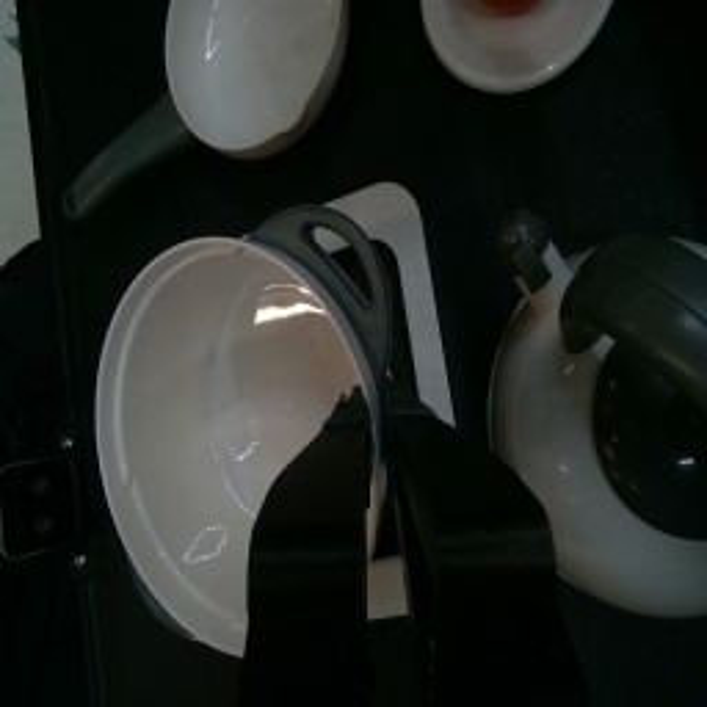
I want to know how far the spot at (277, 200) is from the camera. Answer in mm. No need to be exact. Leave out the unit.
257
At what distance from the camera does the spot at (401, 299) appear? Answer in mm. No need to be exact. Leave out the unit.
216
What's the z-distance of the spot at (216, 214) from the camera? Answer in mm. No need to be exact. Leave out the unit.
269
